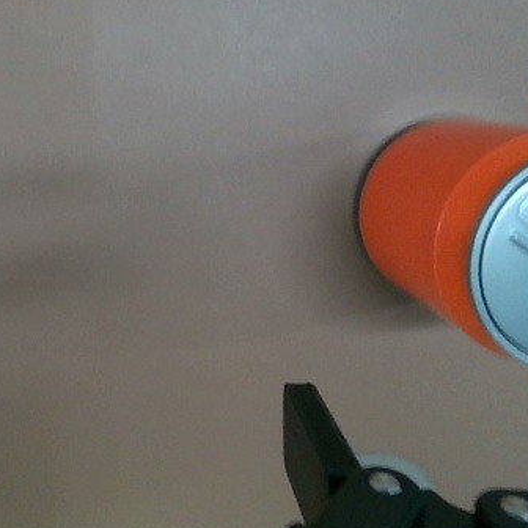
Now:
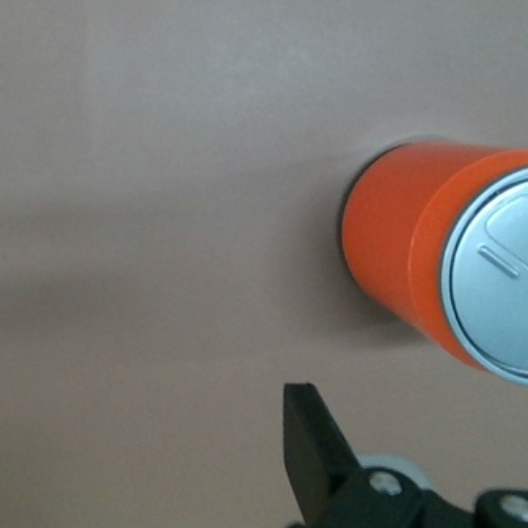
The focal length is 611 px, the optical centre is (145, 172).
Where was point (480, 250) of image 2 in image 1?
[511, 236]
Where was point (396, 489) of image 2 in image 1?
on the gripper
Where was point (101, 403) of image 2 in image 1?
[112, 388]
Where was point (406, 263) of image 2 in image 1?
[431, 248]
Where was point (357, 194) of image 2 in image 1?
[376, 174]
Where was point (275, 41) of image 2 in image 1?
[291, 16]
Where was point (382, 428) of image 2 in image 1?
[398, 411]
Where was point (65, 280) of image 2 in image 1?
[74, 265]
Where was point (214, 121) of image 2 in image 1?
[227, 100]
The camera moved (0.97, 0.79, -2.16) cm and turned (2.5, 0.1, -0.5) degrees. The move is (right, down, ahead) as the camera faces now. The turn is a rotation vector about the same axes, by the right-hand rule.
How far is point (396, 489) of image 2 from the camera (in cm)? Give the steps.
Match in image 1: it moves with the camera, so can't triangulate
Depth by eye ~ 10.4 cm
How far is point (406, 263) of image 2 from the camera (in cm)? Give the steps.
Match in image 1: (431, 248)
Lens distortion: small
With the camera's turn undone = (431, 248) rotated by (-2.5, -0.1, 0.5) degrees = (431, 278)
Parallax in x = 431 - 406 = 25 px
Pixels from centre = 431 - 145 = 286 px
Depth = (focal length * move right - pixels from centre * move ahead) / parallax = (611 * 0.97 - 286 * (-2.16)) / 25 = (592.67 - (-617.76)) / 25 = 1210.43 / 25 = 48.4 cm
